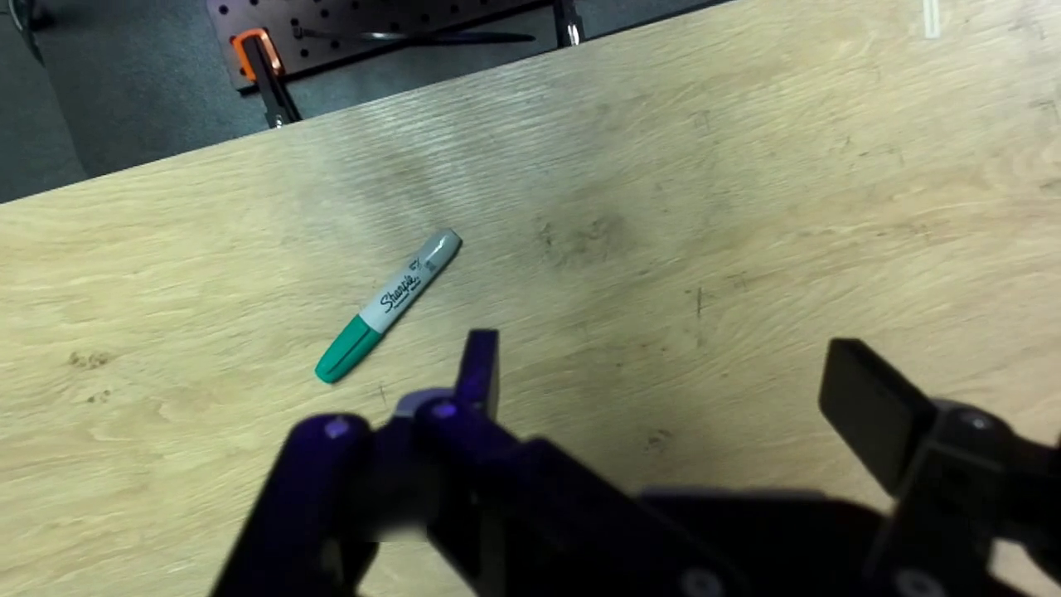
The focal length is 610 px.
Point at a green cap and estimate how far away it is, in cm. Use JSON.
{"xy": [355, 342], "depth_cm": 42.8}
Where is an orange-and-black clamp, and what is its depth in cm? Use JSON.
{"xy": [255, 50], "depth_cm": 49.2}
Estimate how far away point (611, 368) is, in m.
0.45
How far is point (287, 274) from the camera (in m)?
0.43
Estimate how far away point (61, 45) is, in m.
0.49
